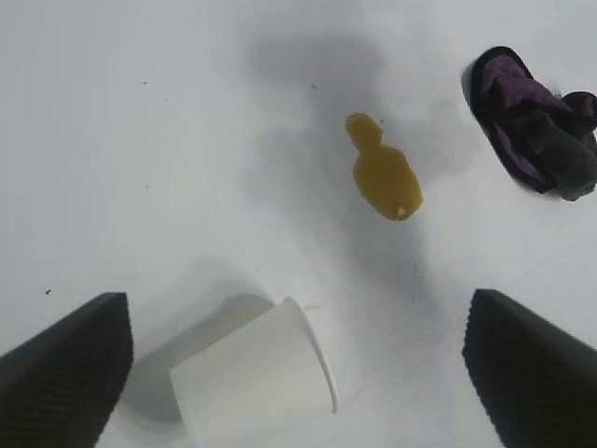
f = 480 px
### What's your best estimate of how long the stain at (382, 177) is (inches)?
3.6

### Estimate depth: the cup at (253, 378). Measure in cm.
24.4

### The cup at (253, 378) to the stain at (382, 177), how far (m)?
0.182

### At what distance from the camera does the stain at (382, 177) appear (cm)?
36.3

